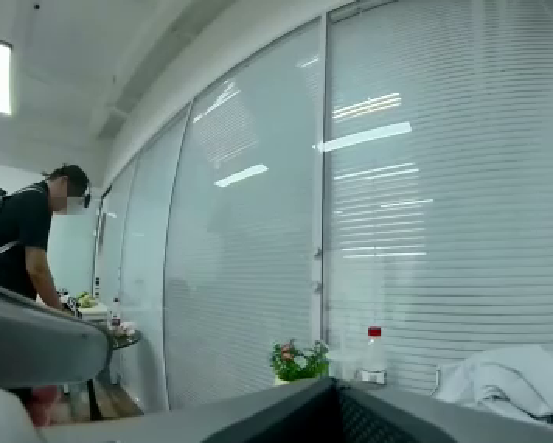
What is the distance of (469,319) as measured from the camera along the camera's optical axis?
15.21 inches

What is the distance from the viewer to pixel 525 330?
29.2 centimetres

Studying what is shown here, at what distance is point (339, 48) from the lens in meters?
0.882

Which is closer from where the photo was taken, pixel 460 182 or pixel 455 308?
pixel 455 308

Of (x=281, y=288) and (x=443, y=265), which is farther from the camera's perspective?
(x=281, y=288)

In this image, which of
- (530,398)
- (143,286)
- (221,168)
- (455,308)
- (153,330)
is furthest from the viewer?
(143,286)

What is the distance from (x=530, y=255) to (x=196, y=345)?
4.367ft

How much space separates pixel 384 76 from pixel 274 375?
1110mm

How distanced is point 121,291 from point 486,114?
268.8 cm

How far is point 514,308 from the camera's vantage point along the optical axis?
0.324 m

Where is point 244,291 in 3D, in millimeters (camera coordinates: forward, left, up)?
(888, 129, -266)

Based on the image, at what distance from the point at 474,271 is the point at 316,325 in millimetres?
460

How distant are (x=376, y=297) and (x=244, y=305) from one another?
0.522m

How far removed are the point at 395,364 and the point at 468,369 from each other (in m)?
0.194

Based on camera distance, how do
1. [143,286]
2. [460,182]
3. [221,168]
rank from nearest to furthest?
[460,182] → [221,168] → [143,286]

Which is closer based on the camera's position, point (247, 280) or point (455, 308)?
point (455, 308)

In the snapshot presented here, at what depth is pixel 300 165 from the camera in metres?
0.835

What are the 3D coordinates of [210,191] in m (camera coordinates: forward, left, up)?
(1.202, 0.330, 0.150)

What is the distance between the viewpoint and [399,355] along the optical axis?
0.470m

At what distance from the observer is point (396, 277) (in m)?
0.531

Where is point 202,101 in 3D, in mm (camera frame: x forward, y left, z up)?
(1579, 519, 816)

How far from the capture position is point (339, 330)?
1.964ft

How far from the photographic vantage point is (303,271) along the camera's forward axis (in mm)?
725
